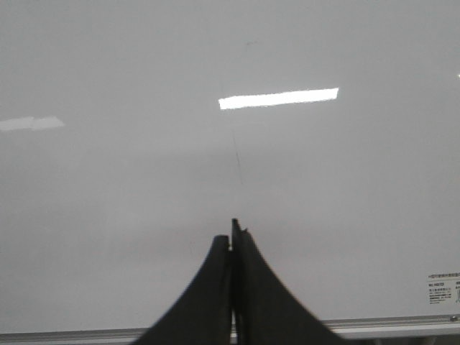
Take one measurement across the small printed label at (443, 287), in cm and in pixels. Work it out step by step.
Actual span ≈ 2.7 cm
Opposite edges: (443, 274), (443, 304)
Span in pixels = 304 − 274 = 30 px
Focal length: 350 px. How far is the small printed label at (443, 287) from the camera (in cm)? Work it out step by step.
Distance from the camera = focal length × actual span / span in pixels = 350 × 2.7 / 30 = 31.5 cm
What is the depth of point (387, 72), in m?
0.297
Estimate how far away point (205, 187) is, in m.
0.311
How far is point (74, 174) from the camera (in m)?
0.317
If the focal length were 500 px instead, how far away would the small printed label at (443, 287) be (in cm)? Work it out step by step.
Distance from the camera = focal length × actual span / span in pixels = 500 × 2.7 / 30 = 45.0 cm
